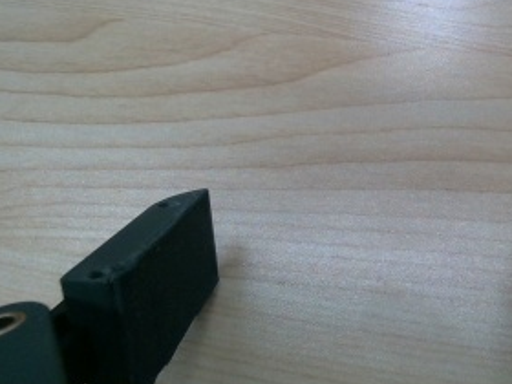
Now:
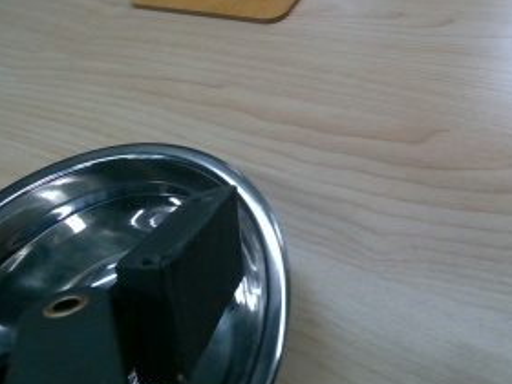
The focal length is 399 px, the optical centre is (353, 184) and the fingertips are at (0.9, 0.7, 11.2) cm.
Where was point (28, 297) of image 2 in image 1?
out of view
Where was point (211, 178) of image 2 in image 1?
out of view
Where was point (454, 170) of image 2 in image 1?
[116, 72]
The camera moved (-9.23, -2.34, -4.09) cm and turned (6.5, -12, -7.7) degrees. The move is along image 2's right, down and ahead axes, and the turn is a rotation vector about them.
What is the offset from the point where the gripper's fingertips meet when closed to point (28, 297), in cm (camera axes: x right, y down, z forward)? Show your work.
Same point in image 1: out of view, so can't triangulate
Estimated depth ≈ 15.7 cm
Right of the camera ≈ -13.0 cm
Down from the camera ≈ 4.5 cm
From the fingertips = (right, down, depth) - fingertips = (-13.0, 4.5, 15.7) - (0.9, 0.7, 11.2) = (-13.9, 3.8, 4.5) cm
If I closed now, would that point be between the fingertips? no
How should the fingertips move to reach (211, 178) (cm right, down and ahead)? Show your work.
Same point in image 1: out of view, so can't triangulate
Estimated depth ≈ 14.6 cm
Right of the camera = (x - centre x) * depth / focal length = (211 - 353) * 14.6 / 399 = -5.2 cm
Down from the camera = (y - centre y) * depth / focal length = (178 - 184) * 14.6 / 399 = -0.2 cm
From the fingertips = (right, down, depth) - fingertips = (-5.2, -0.2, 14.6) - (0.9, 0.7, 11.2) = (-6.1, -0.9, 3.4) cm
If I closed now, would that point be between the fingertips? no
